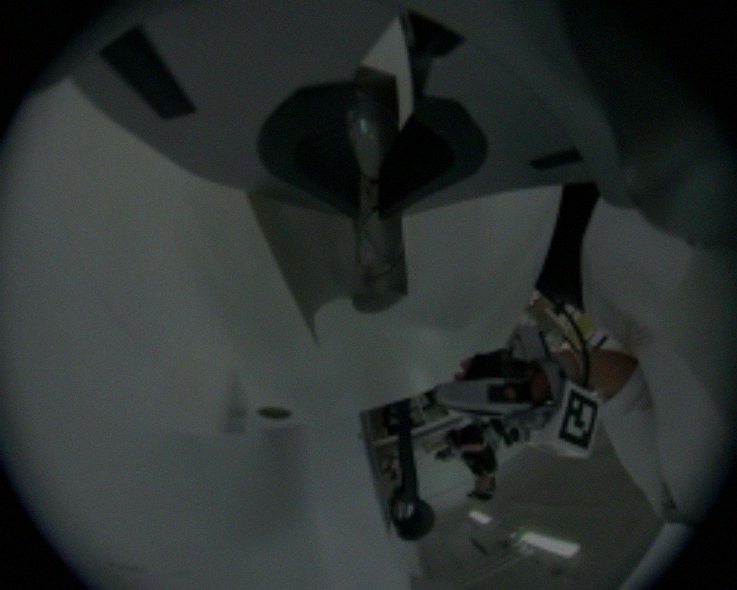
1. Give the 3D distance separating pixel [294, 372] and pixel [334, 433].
~51.9 centimetres.
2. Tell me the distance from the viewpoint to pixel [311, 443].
~52.3 centimetres.
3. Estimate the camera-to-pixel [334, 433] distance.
~54.8 centimetres.
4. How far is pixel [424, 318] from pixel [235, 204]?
~22.0 centimetres.
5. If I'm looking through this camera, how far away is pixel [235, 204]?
~9.8 centimetres.
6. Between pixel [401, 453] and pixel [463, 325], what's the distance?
~47.1 centimetres.
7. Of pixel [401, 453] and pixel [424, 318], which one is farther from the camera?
Pixel [401, 453].
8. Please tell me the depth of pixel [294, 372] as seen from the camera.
~22.0 centimetres.
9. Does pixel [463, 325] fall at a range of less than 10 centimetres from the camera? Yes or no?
No.
